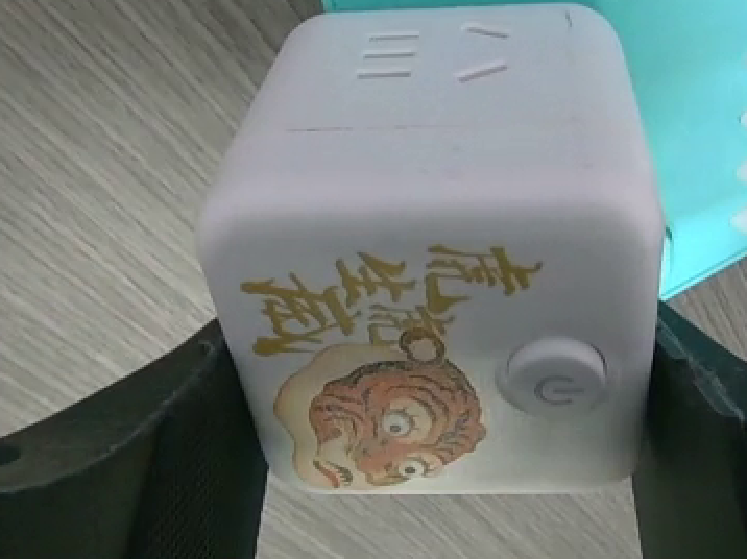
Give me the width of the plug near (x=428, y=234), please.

roughly 2.2in

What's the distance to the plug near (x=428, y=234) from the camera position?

That's 3.8in.

